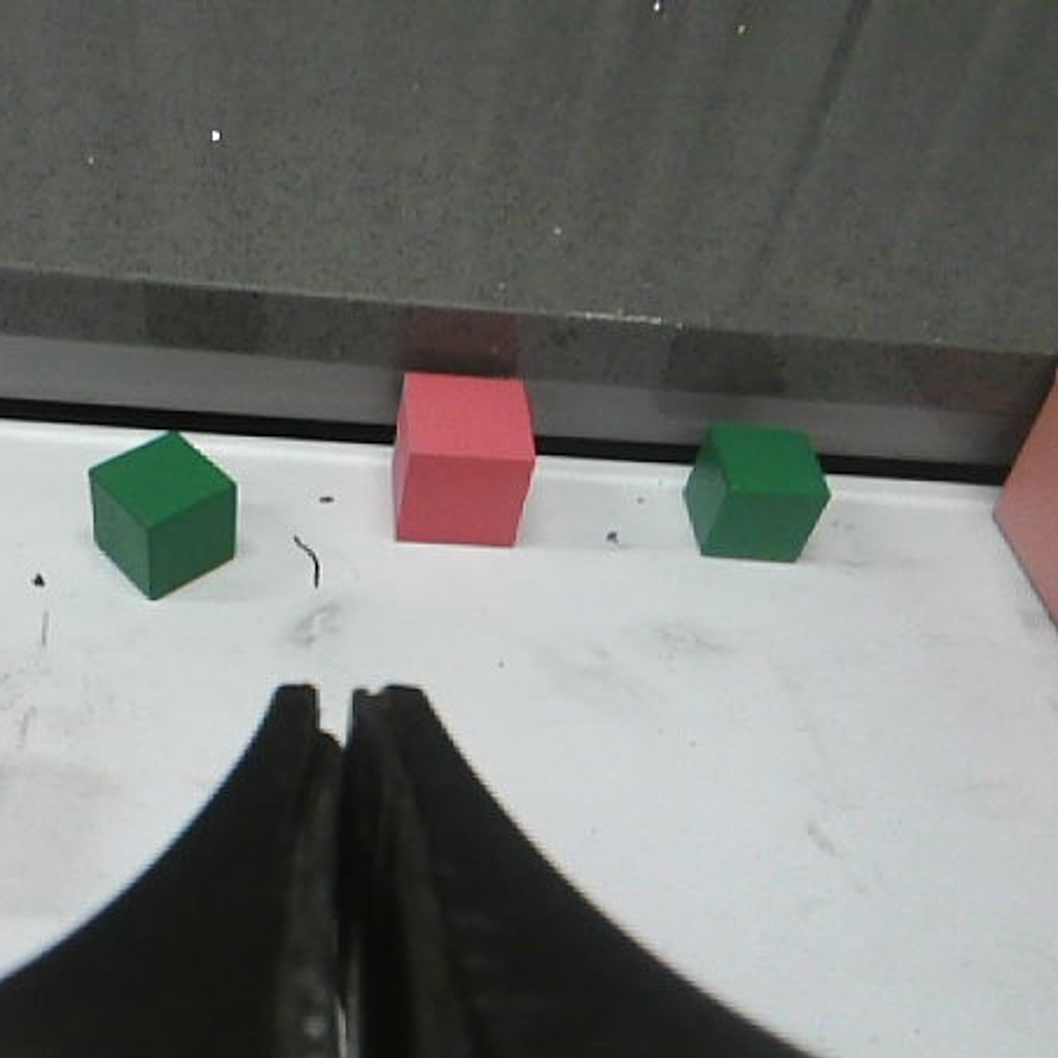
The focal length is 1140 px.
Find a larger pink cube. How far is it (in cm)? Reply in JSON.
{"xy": [1052, 507], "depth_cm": 55.7}
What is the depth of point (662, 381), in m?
0.577
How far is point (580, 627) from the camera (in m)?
0.530
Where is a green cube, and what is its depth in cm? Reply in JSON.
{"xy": [159, 500], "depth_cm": 49.3}
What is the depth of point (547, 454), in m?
0.615
